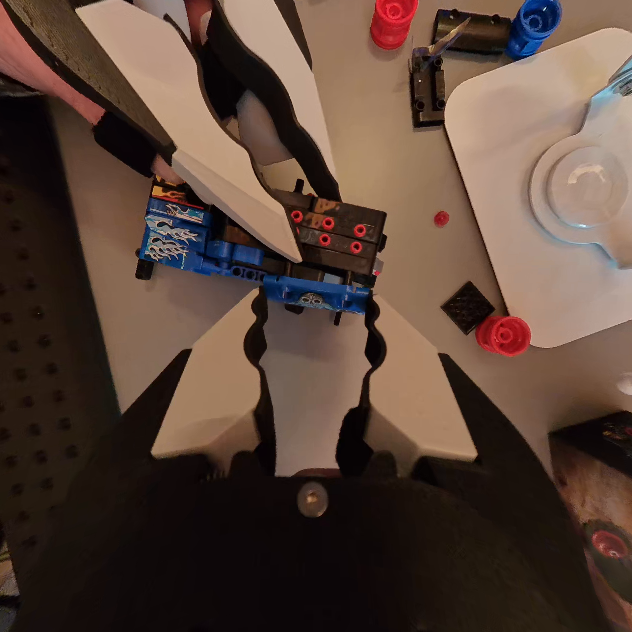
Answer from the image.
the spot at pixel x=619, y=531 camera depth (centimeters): 17.7
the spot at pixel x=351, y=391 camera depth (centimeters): 22.4
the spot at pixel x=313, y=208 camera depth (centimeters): 13.2
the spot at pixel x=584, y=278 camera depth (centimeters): 21.8
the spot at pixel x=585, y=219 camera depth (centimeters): 20.8
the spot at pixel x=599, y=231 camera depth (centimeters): 21.2
